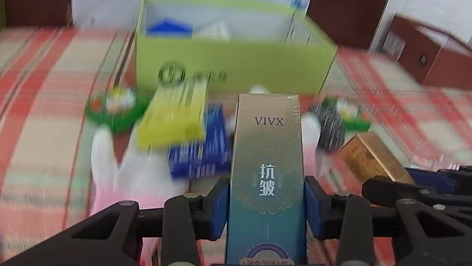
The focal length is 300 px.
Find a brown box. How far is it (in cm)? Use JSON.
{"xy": [435, 56], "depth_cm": 57.2}
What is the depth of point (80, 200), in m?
0.221
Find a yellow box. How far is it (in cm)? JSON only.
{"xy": [174, 120], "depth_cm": 26.5}
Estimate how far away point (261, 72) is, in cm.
39.5
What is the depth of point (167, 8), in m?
0.439
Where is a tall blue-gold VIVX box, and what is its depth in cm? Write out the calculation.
Pixel: (267, 160)
Endpoints: (231, 178), (303, 178)
Apparent size = 303 - 231 = 72 px
True size ≈ 3.3 cm
Distance = focal length × true size / apparent size = 300 × 3.3 / 72 = 13.8 cm
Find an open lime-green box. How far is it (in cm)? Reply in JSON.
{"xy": [231, 56], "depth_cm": 36.4}
